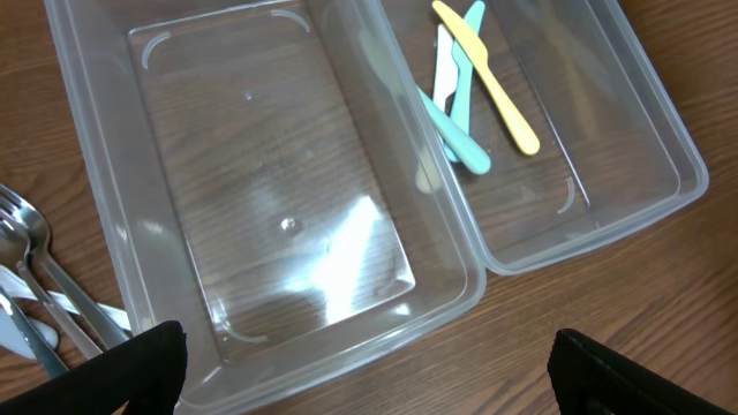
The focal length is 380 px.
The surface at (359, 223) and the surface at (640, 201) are 22.7cm apart.
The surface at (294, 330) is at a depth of 28.7cm.
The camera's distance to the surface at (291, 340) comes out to 28.5cm.
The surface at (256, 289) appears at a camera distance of 28.9cm.
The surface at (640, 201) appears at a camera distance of 29.6cm.
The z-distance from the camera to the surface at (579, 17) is 30.7cm.
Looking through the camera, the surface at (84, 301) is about 26.0cm away.
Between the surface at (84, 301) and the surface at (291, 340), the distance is 14.7cm.
